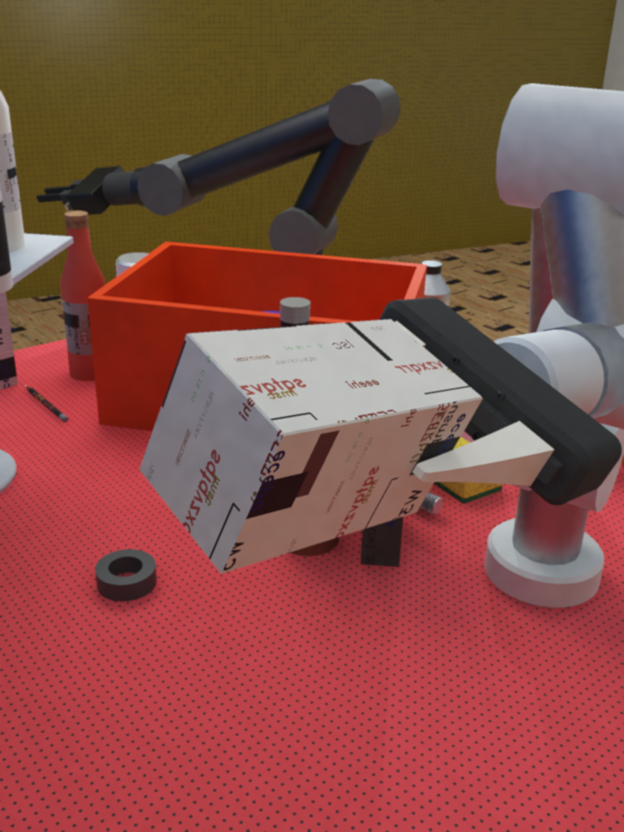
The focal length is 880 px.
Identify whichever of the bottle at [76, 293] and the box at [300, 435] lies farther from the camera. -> the bottle
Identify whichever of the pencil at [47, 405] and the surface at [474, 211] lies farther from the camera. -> the surface at [474, 211]
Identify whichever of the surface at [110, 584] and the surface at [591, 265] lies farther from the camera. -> the surface at [110, 584]
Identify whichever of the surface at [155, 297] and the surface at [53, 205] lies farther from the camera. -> the surface at [53, 205]
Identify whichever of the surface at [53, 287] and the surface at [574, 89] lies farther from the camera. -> the surface at [53, 287]
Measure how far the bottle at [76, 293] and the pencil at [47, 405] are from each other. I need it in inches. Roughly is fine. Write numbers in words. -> six inches
